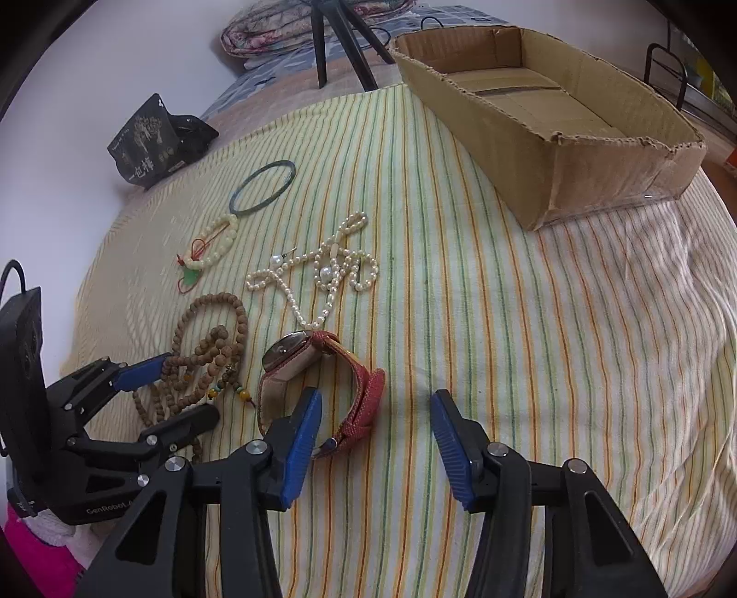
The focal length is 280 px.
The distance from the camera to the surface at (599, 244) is 115 mm.
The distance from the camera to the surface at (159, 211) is 301 mm.
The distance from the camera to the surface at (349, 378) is 135 mm.
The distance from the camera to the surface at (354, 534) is 106 mm.
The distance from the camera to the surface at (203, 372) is 165 mm.
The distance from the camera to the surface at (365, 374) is 121 mm.
